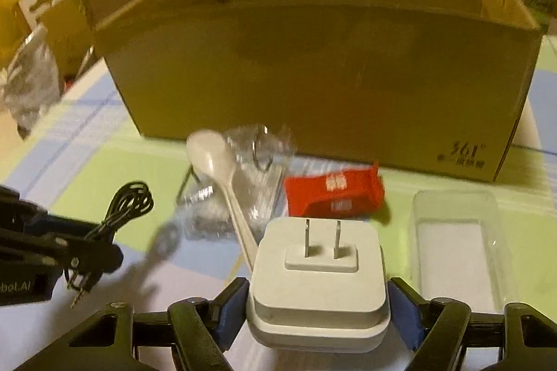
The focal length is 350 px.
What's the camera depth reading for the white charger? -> 12.3 centimetres.
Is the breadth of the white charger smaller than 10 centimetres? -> Yes.
